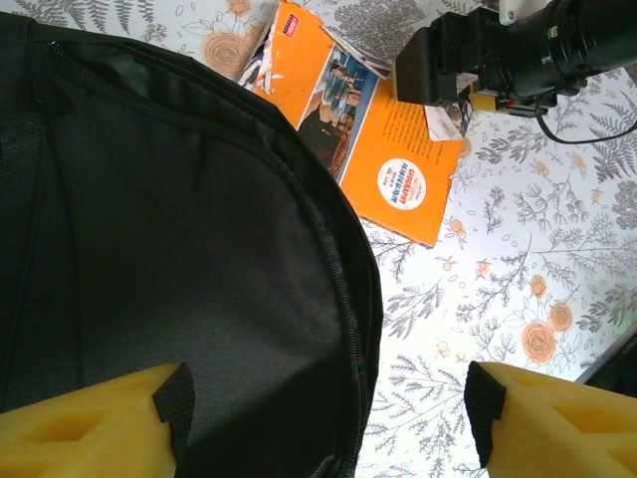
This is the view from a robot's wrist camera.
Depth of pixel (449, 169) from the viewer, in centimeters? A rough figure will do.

About 38 cm.

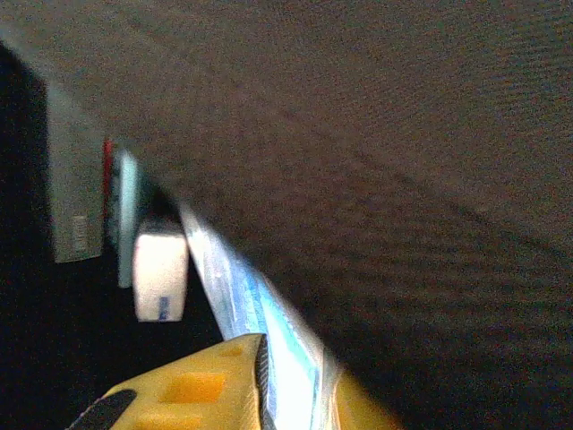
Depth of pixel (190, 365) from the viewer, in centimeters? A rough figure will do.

About 7 cm.

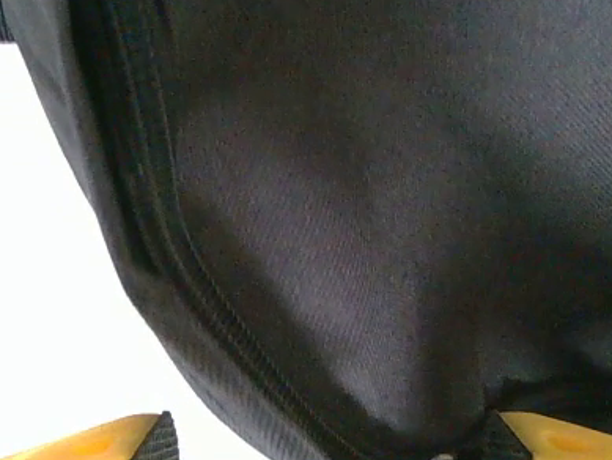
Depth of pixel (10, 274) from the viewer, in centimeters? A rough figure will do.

About 18 cm.

